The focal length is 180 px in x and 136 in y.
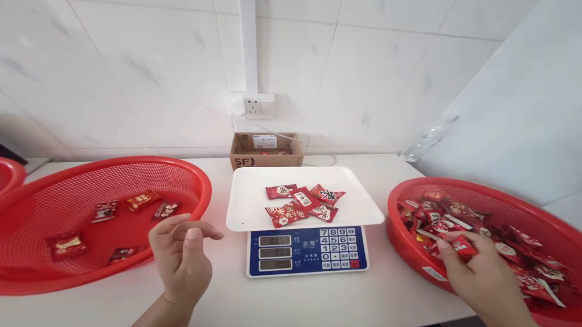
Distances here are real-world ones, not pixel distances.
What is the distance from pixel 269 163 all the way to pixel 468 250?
432mm

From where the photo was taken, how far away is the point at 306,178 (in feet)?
1.420

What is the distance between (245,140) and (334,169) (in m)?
0.318

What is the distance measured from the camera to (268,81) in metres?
0.503

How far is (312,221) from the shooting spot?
323 millimetres

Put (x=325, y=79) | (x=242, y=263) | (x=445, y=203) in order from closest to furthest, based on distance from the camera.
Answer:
(x=242, y=263), (x=445, y=203), (x=325, y=79)

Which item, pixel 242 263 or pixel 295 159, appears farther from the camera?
pixel 295 159

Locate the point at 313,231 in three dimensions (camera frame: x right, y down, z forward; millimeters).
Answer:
(43, 173, 337)

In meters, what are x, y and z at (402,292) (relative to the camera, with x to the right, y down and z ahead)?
(0.205, 0.315, 0.313)

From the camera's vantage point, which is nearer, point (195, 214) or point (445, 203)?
point (195, 214)

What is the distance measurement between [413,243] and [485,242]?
0.288 feet

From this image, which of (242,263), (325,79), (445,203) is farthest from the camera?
(325,79)

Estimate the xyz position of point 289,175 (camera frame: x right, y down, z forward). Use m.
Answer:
(-0.004, 0.039, 0.443)

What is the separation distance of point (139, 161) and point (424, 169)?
882mm

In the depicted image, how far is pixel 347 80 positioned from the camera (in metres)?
0.545

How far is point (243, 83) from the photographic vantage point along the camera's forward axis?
0.485m

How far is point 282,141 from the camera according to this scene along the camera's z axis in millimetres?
639

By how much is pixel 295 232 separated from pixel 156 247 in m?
0.223

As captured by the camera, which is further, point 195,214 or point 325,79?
point 325,79

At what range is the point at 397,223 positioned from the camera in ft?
1.070

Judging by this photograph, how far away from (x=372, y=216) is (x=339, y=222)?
67 mm

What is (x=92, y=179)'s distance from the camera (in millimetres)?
431

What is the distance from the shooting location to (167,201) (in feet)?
1.415
